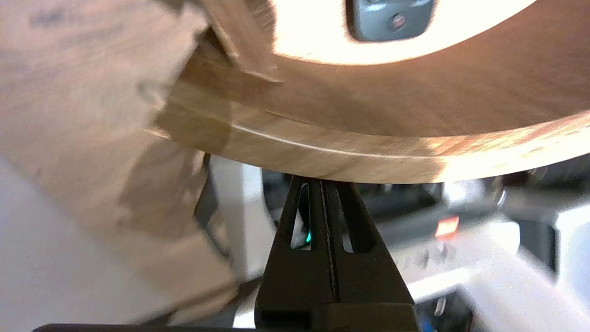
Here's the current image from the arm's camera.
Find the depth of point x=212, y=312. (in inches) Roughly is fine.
Approximately 13 inches
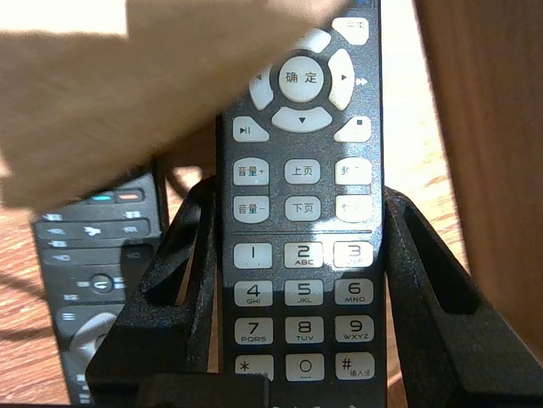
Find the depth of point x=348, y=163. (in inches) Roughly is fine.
Approximately 4 inches
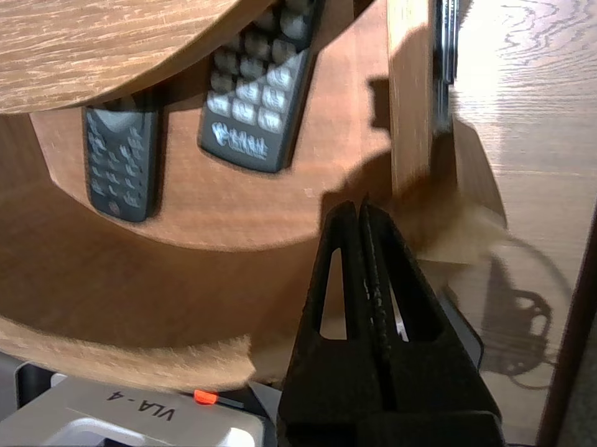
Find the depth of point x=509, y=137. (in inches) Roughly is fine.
Approximately 23 inches
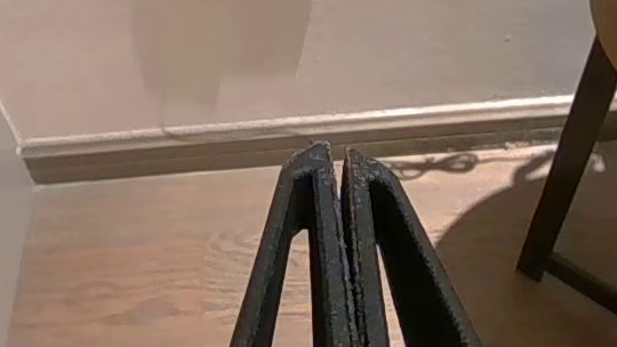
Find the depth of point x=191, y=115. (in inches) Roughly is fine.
Approximately 35 inches
